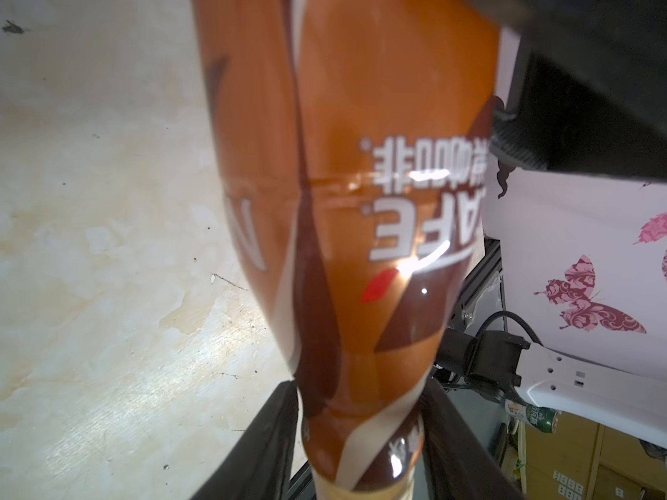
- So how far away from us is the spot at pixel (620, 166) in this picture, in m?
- Roughly 0.066 m.
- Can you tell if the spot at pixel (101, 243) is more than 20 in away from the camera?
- no
